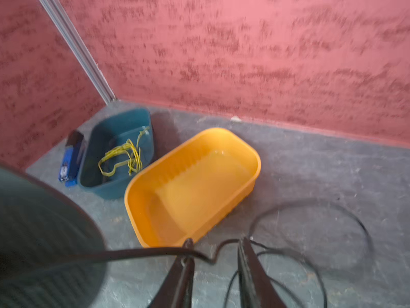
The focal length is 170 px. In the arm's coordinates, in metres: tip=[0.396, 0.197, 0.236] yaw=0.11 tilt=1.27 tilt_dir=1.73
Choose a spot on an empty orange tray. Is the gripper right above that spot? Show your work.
Empty orange tray: at (196, 186)
Where the gripper would land: (237, 304)
Error right in the picture ≈ -0.068 m
Error up in the picture ≈ 0.187 m
Picture right, in the arm's axes = (cos(yaw), sin(yaw)) = (cos(0.11), sin(0.11)) = (0.994, 0.110)
Picture up, in the arm's axes = (-sin(yaw), cos(yaw)) = (-0.110, 0.994)
Move = error right × picture right + error up × picture up = -0.068 × (0.994, 0.110) + 0.187 × (-0.110, 0.994) = (-0.088, 0.178) m
Target = tip + move = (0.396, 0.197) + (-0.088, 0.178) = (0.308, 0.375) m
Distance to move = √((-0.088)² + 0.178²) = 0.199 m
Lined up (within 0.02 m)? 0.199 ≥ 0.02, so no
